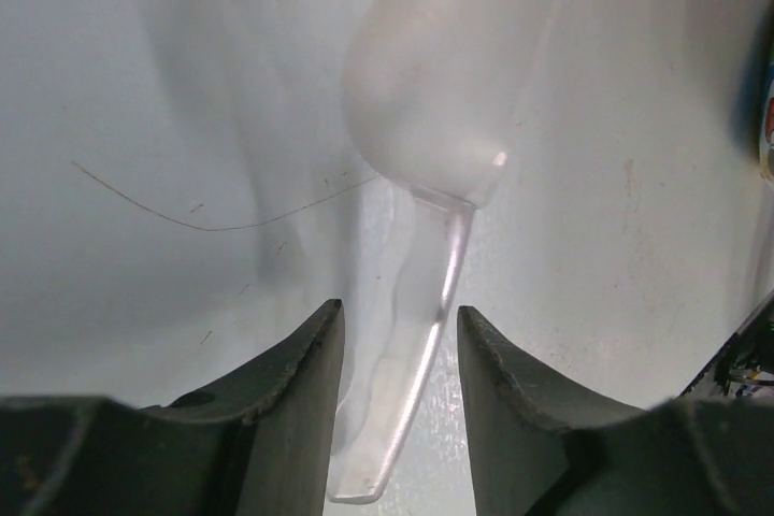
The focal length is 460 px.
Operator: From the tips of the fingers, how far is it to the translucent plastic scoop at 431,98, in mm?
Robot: ~82 mm
